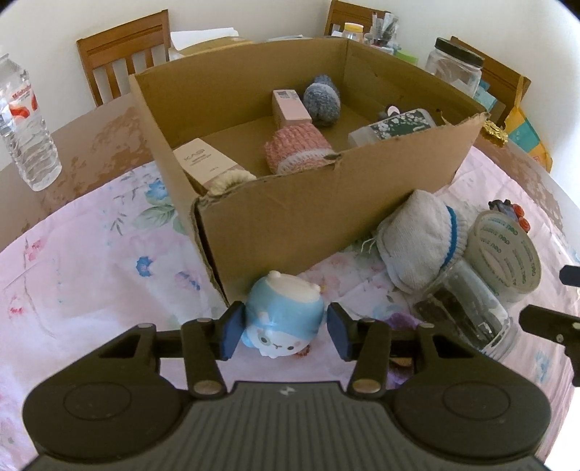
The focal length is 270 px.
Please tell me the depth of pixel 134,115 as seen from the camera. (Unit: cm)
about 35.5 centimeters
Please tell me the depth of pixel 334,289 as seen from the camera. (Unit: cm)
about 19.5 centimeters
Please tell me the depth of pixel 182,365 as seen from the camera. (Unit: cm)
about 15.4 centimeters
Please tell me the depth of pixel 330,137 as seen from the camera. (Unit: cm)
about 30.6 centimeters
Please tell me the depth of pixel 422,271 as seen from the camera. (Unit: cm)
about 17.7 centimeters
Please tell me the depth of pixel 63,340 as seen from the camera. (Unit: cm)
about 14.7 centimeters
